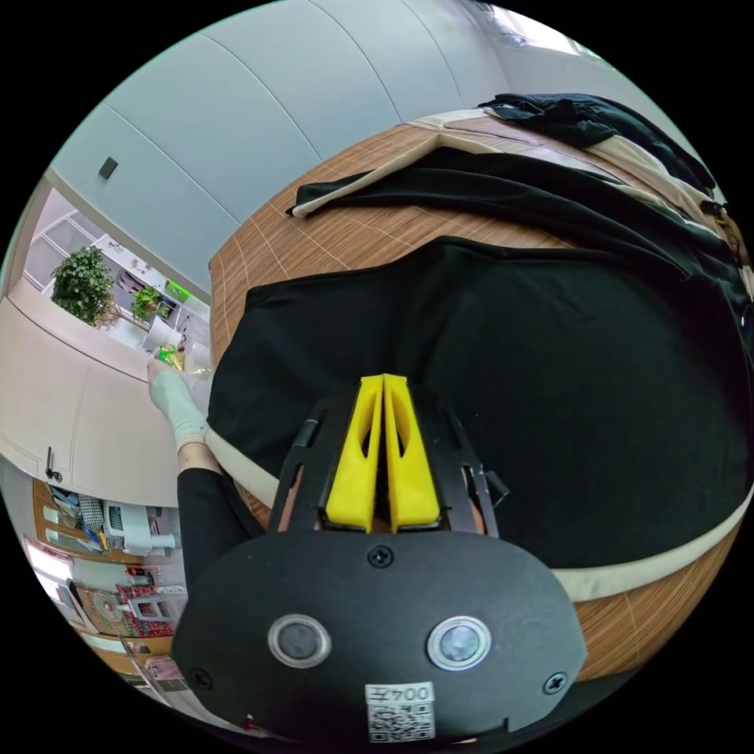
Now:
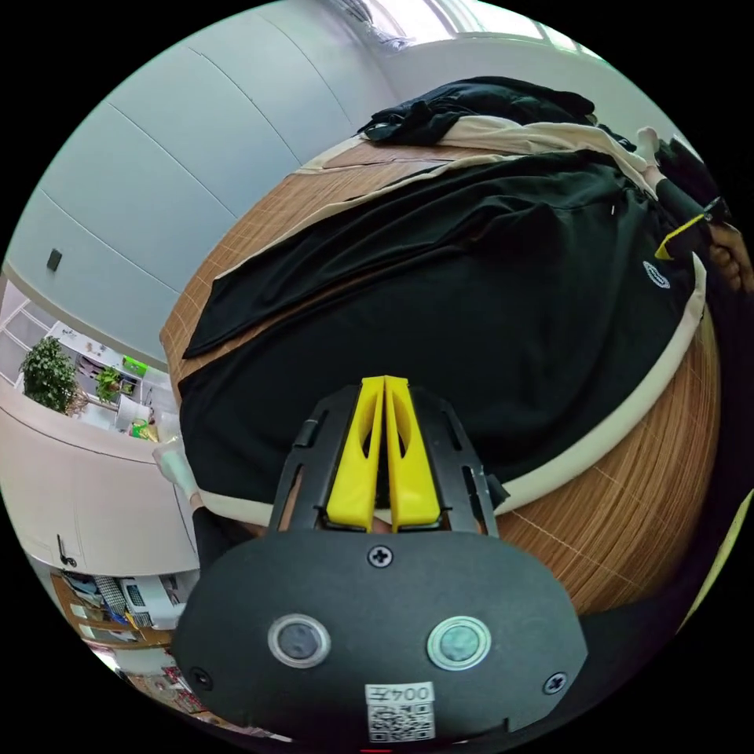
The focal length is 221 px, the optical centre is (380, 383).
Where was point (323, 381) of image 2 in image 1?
[491, 401]
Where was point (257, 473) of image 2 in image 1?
hidden
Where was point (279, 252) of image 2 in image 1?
[401, 191]
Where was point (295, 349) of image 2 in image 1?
[438, 329]
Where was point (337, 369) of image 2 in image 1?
[517, 390]
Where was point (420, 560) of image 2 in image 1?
on the gripper
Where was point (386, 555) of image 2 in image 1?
on the gripper
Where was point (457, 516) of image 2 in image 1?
on the gripper
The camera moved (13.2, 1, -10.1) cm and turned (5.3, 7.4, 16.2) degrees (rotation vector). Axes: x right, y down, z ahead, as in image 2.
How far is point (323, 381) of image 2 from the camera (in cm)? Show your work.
Match in image 1: (491, 401)
Lens distortion: too large to triangulate
Depth by eye: about 26.0 cm
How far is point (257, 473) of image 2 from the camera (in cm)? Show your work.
Match in image 1: hidden, so can't triangulate
Depth by eye: about 25.5 cm
